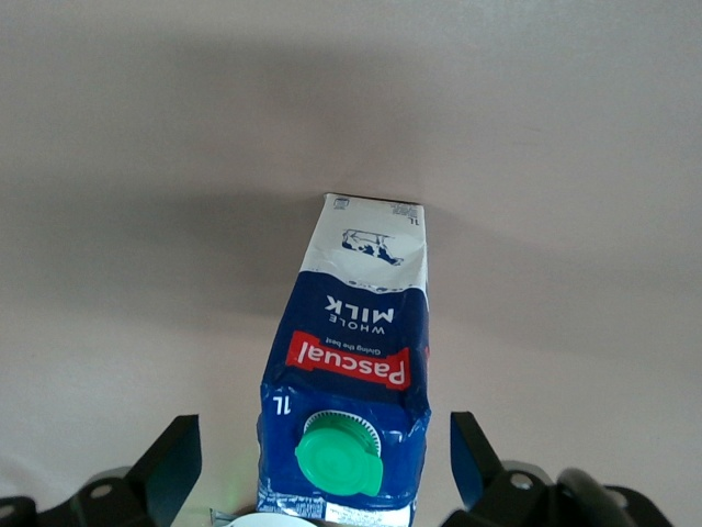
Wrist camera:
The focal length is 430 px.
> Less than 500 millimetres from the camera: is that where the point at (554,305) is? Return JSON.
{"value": true}
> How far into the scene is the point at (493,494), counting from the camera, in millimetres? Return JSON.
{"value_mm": 100}
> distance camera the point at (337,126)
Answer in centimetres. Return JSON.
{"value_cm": 29.7}
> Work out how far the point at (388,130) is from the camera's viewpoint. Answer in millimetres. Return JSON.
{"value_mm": 295}
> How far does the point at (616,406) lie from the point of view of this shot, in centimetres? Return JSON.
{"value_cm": 40.6}
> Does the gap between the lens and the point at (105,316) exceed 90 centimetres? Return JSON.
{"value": false}
